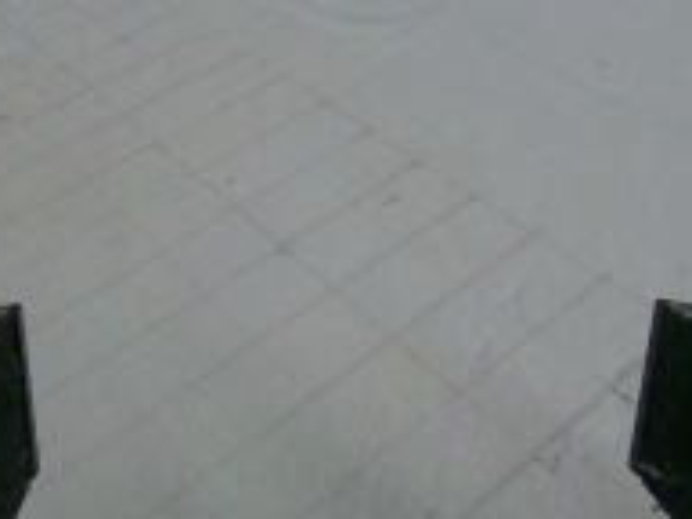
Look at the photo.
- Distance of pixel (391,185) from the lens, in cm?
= 21.2
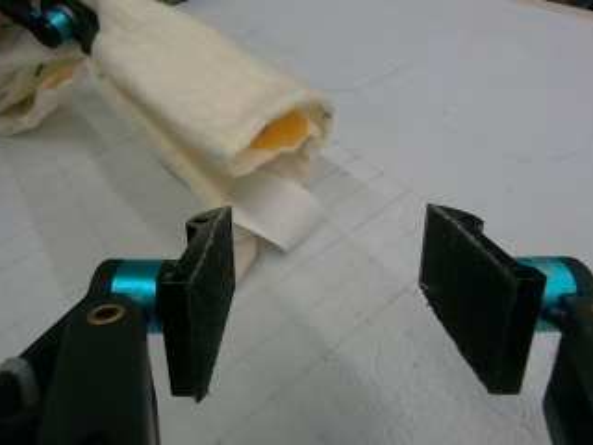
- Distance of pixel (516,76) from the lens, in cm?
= 28.3
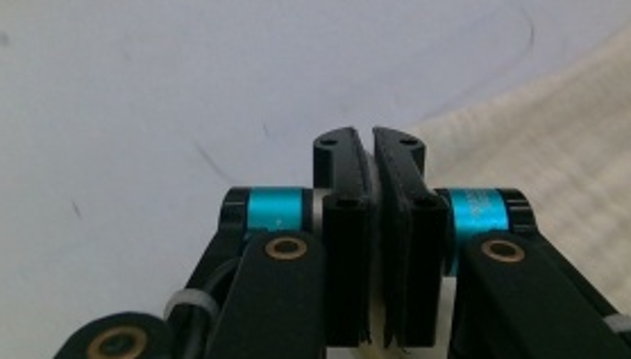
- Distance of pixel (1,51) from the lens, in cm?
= 19.9
